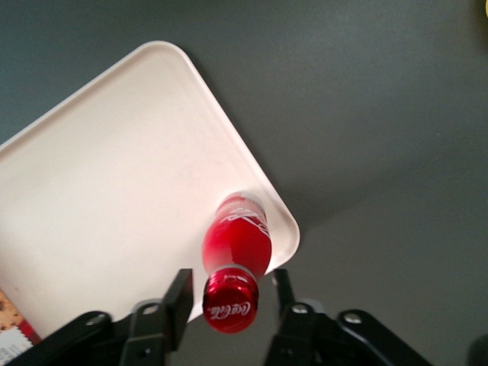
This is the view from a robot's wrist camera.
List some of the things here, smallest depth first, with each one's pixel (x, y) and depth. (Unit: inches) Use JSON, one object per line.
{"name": "red Coca-Cola bottle", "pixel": [236, 248], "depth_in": 7.2}
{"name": "white plastic tray", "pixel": [117, 189], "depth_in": 12.3}

